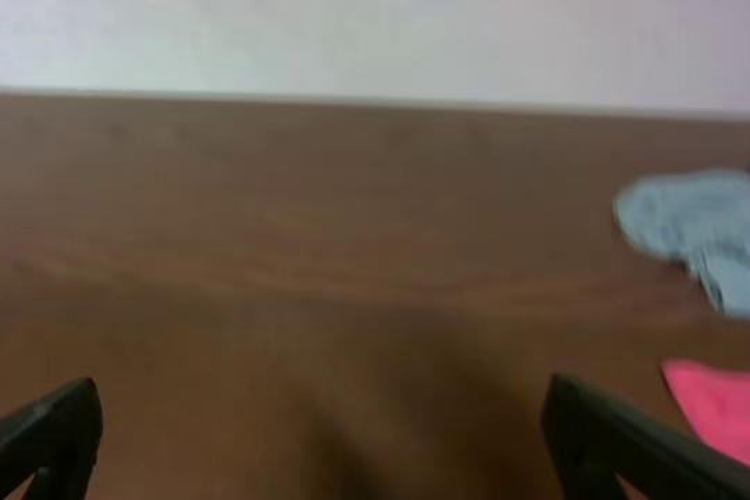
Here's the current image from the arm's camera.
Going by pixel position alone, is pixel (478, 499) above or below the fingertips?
Below.
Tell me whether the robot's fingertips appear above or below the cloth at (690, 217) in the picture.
Below.
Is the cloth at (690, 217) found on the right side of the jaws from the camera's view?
Yes
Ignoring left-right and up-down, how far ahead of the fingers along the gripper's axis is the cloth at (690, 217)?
Approx. 27.1 centimetres.
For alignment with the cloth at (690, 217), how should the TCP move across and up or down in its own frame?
30.1 centimetres right, 5.7 centimetres down.
